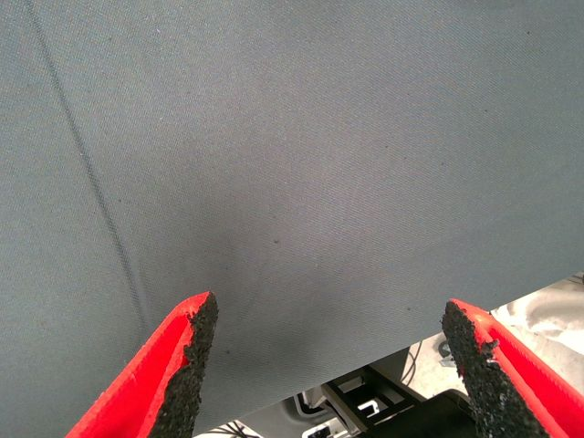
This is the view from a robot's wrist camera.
1. Calculate the distance from pixel (506, 174) to pixel (80, 30). [cm] Tell me briefly.
Close to 23.0 centimeters.
2. What is the distance between the camera and pixel (506, 174)? [cm] Answer in a sentence.
Its depth is about 21.4 centimeters.
3. Which has the larger depth value, pixel (213, 378) or pixel (86, 77)? Tell me briefly.
Pixel (213, 378).
